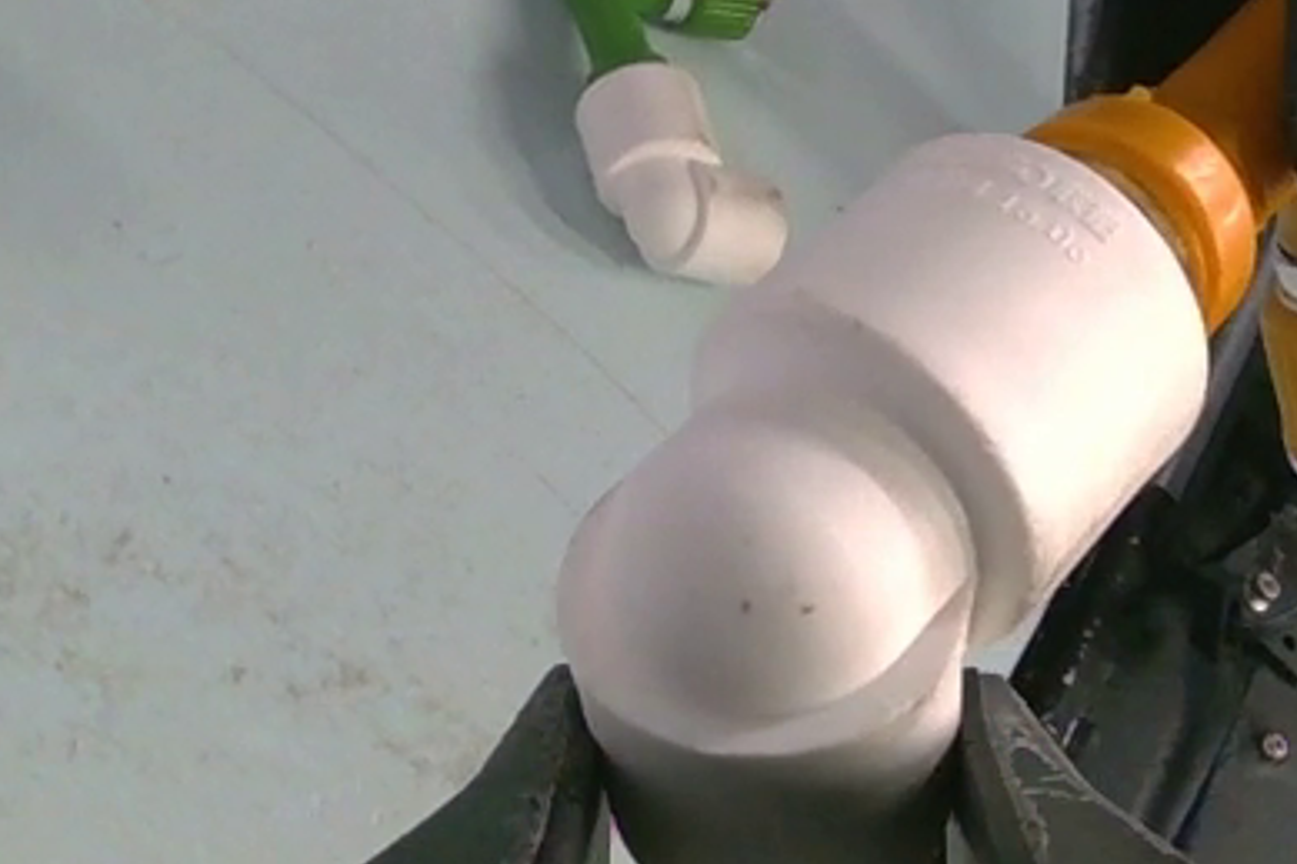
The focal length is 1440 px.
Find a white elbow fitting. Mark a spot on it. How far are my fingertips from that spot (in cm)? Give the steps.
Where the fingertips would meet: at (797, 699), depth ≈ 14.9 cm
White elbow fitting: at (708, 221), depth ≈ 40.0 cm
Forward = object depth - fingertip depth = 40.0 - 14.9 = 25.1 cm
Right of the fingertips ≈ -2.9 cm
Down from the fingertips ≈ -10.3 cm
Distance = √(forward² + right² + down²) = √(25.1² + (-2.9)² + (-10.3)²) = 27.3 cm
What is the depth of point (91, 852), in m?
0.283
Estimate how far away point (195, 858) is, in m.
0.293
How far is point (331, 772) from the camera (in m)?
0.315
